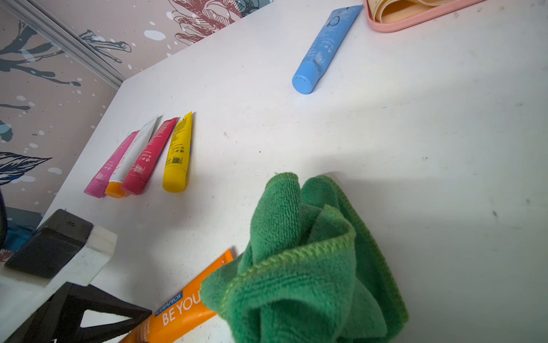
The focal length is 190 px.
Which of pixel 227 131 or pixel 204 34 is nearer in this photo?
pixel 227 131

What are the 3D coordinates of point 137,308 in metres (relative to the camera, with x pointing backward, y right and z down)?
(-0.184, -0.131, 0.124)

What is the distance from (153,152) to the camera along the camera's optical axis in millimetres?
305

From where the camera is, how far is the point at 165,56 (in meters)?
0.55

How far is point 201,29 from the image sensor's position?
0.46 m

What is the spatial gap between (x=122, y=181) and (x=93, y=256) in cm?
19.1

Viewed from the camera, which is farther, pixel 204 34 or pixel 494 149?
pixel 204 34

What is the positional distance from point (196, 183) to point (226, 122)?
84 mm

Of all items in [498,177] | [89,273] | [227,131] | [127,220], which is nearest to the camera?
[498,177]

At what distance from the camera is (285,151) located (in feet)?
0.65

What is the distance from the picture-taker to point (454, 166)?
0.431 ft

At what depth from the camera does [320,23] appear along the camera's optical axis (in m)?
0.23

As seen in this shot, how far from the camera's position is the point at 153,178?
291mm

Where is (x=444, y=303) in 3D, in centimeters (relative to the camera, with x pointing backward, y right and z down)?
(-11.6, 10.3, 7.5)

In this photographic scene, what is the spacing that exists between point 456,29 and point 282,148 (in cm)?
17.3

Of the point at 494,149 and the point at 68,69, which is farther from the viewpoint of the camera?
the point at 68,69

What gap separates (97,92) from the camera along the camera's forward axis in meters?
0.63

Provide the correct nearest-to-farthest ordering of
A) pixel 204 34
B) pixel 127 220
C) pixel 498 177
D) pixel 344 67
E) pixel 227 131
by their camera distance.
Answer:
pixel 498 177
pixel 344 67
pixel 227 131
pixel 127 220
pixel 204 34

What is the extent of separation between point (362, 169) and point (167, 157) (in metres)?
0.25

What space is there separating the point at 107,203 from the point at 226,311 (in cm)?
39.1

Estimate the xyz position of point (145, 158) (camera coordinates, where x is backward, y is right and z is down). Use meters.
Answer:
(-0.300, -0.201, -0.017)

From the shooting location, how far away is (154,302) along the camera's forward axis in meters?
0.21

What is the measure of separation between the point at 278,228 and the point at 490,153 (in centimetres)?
15.4
